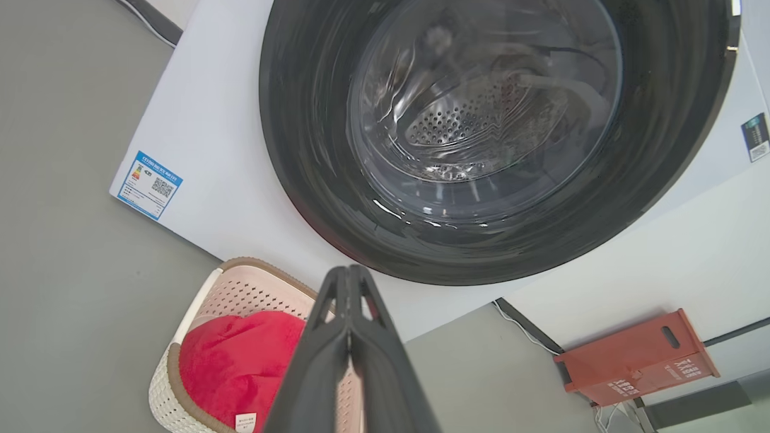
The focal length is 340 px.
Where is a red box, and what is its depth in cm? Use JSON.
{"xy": [651, 357], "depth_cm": 114.7}
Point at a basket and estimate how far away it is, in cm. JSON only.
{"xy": [245, 289], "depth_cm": 50.7}
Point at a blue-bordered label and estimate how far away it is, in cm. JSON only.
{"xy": [151, 182], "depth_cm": 49.5}
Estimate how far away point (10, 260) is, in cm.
40.7
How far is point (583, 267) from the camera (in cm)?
108.7
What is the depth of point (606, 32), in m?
0.322
